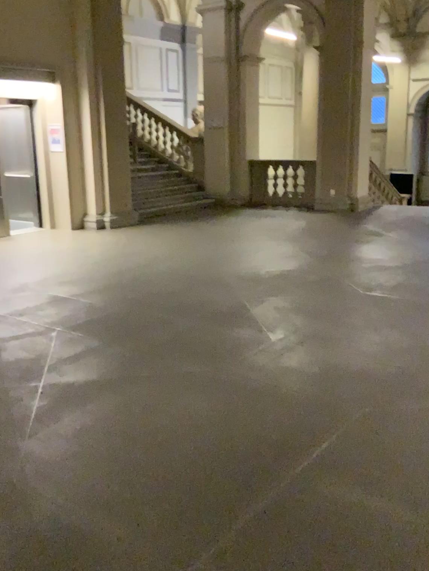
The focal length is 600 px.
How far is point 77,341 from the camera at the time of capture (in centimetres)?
461

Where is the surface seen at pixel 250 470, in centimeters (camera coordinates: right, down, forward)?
(17, 87, 286)

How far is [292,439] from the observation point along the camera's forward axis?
314 centimetres

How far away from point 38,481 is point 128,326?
7.35ft

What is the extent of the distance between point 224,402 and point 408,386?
115 centimetres

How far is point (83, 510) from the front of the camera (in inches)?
101

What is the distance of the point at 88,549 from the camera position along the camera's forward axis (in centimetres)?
233

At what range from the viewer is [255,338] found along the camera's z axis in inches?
183

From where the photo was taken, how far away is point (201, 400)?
11.8ft

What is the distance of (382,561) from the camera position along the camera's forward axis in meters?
2.24

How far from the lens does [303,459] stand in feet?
9.66

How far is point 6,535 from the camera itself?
2.41m

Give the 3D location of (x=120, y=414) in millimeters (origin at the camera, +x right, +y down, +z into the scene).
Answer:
(-534, 730, 3433)

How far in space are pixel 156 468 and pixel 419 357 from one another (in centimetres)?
218

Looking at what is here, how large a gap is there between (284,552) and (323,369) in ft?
6.09

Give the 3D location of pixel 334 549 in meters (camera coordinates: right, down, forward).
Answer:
(0.45, 0.99, 2.31)
